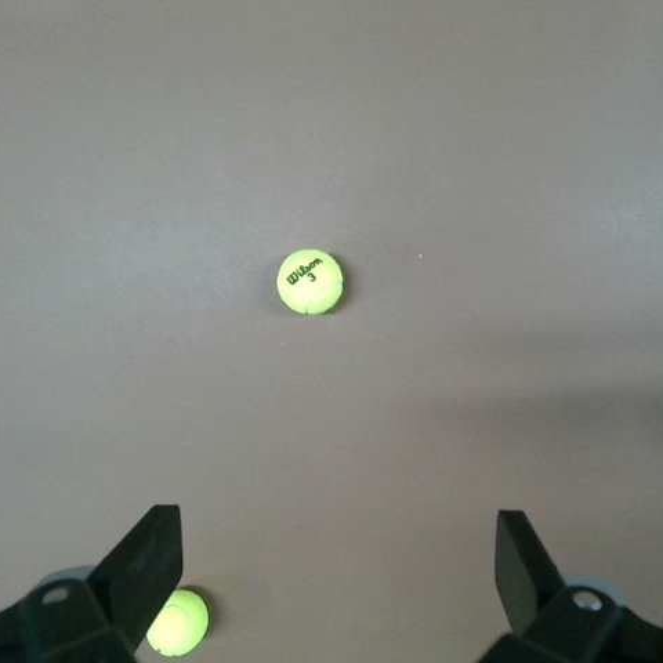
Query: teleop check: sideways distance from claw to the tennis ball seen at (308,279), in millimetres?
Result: About 55mm to the left.
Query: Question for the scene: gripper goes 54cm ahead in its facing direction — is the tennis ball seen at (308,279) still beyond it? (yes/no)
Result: No
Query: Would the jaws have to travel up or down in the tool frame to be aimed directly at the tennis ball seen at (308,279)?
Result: It's up.
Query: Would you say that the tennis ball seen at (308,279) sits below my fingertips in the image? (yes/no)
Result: No.
